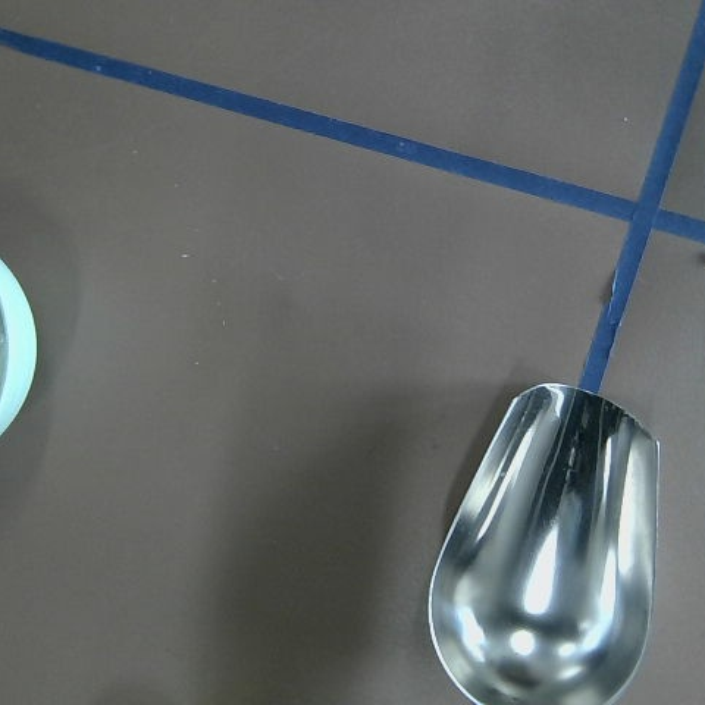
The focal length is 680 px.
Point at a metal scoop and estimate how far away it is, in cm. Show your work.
Position in the image: (542, 580)
Edges: (445, 540), (653, 551)
Apparent size = √((653 - 445)² + (551 - 540)²) = 208 px
Physical size ≈ 9.7 cm
Distance = focal length · physical size / apparent size = 680 · 9.7 / 208 = 31.7 cm
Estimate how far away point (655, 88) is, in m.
0.327
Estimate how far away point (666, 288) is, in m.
0.328
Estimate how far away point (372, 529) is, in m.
0.344
